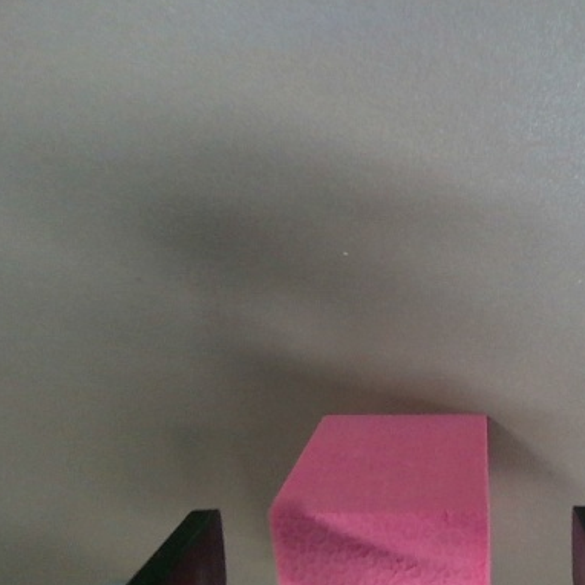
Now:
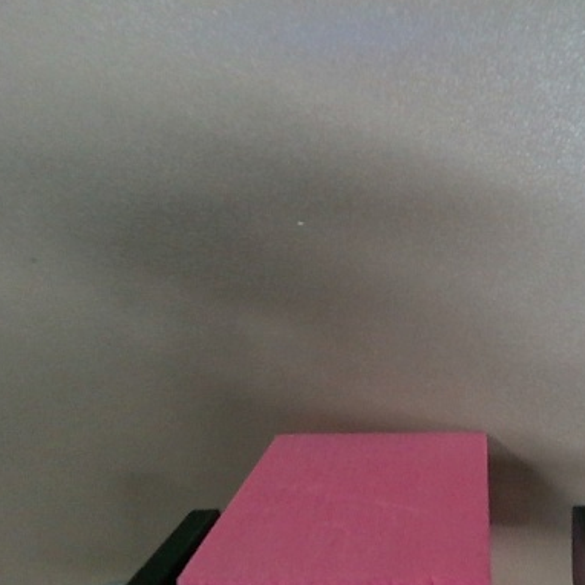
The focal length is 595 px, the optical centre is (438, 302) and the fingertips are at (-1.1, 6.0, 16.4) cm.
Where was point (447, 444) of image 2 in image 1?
[456, 424]
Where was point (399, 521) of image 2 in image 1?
[422, 476]
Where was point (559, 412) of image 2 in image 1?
[549, 395]
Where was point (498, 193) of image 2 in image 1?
[497, 201]
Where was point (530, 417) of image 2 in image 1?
[525, 397]
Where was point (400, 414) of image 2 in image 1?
[411, 387]
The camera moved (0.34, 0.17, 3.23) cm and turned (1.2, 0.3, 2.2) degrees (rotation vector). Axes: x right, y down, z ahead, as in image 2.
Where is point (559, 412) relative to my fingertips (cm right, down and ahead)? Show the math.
Same point in image 1: (549, 395)
Lens distortion: small
Corrected for the turn = (549, 395) rotated by (-1.2, -0.3, -2.2) degrees = (550, 403)
Parallax in x = 550 - 559 = -9 px, too small to triangulate
Depth by eye ≈ 15.6 cm
Right of the camera = (x - centre x) * depth / focal length = (559 - 438) * 15.6 / 595 = 3.2 cm
Down from the camera = (y - centre y) * depth / focal length = (412 - 302) * 15.6 / 595 = 2.9 cm
Offset = (right, down, depth) - fingertips = (3.2, 2.9, 15.6) - (-1.1, 6.0, 16.4) = (4.3, -3.1, -0.8) cm
Between the fingers? no
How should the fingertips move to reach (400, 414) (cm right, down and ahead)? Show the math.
Same point in image 1: (411, 387)
Lens distortion: small
Corrected for the turn = (411, 387) rotated by (-1.2, -0.3, -2.2) degrees = (411, 401)
Parallax in y = 401 - 414 = -13 px
Pixels from centre = 401 - 302 = 99 px
Depth = (focal length * move down - pixels from centre * move ahead) / parallax = (595 * 0.17 - 99 * 3.23) / (-13) = (101.15 - 319.77) / (-13) = -218.62 / (-13) = 16.8 cm
Right of the camera = (x - centre x) * depth / focal length = (400 - 438) * 16.8 / 595 = -1.1 cm
Down from the camera = (y - centre y) * depth / focal length = (414 - 302) * 16.8 / 595 = 3.2 cm
Offset = (right, down, depth) - fingertips = (-1.1, 3.2, 16.8) - (-1.1, 6.0, 16.4) = (0.0, -2.8, 0.4) cm
Between the fingers? no
